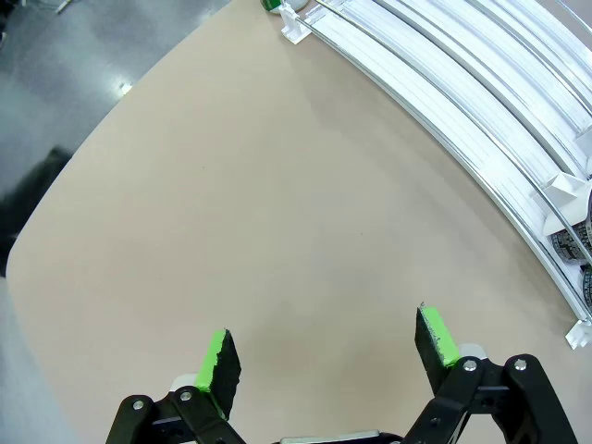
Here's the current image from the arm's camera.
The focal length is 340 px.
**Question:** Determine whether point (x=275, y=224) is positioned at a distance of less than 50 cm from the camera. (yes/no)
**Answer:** Yes

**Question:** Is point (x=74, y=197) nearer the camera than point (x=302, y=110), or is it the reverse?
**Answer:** That would be point (x=302, y=110).

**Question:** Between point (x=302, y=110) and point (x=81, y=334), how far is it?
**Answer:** roughly 30.8 cm

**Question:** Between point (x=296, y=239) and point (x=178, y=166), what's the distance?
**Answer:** It comes to 12.4 cm.

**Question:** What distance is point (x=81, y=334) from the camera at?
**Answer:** 28.5 cm, roughly.

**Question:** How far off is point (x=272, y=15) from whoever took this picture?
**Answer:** 27.8 cm, roughly.

